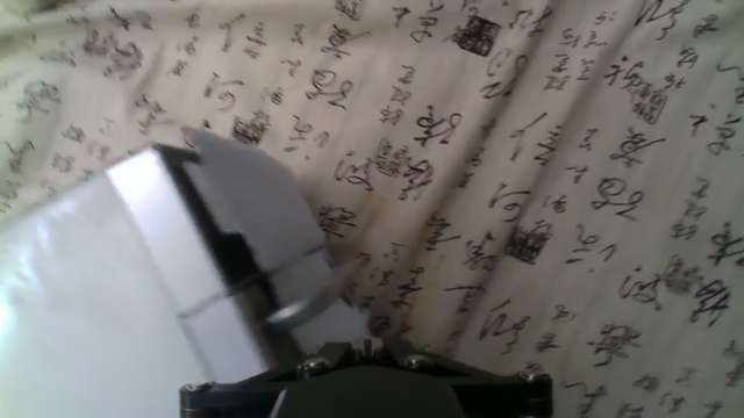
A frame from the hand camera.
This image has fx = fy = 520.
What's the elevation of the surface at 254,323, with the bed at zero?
25.5 centimetres.

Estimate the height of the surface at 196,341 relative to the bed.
26.4 centimetres.

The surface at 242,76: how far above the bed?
0.0 centimetres.

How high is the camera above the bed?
49.1 centimetres.

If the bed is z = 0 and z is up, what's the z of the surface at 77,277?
26.3 centimetres.

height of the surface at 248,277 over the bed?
24.2 centimetres.

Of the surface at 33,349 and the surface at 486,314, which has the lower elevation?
The surface at 486,314.

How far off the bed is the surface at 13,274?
26.3 centimetres.

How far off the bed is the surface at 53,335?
26.4 centimetres.

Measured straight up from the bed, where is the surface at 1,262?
26.3 centimetres.

